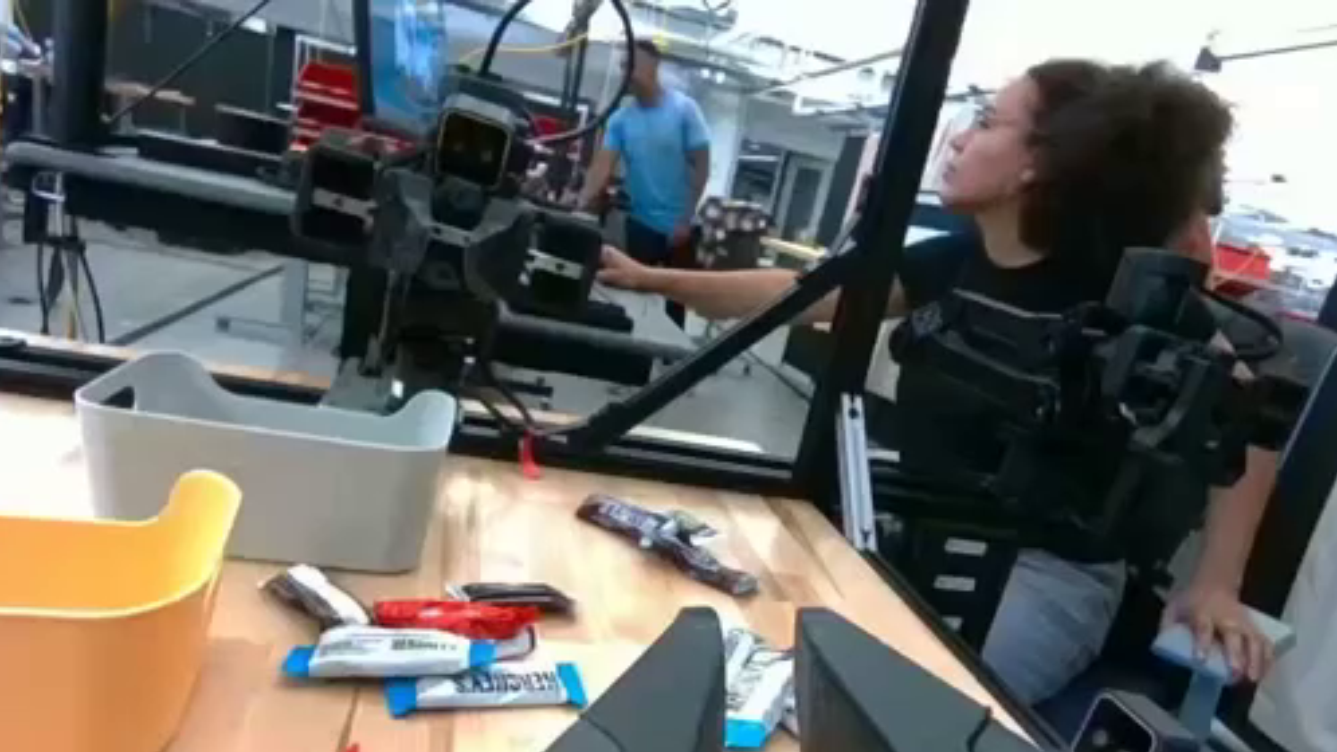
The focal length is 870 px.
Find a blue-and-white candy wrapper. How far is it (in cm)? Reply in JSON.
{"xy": [516, 683], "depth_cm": 40.3}
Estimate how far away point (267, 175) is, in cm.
106.9
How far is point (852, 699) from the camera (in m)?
0.081
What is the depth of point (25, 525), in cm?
37.9
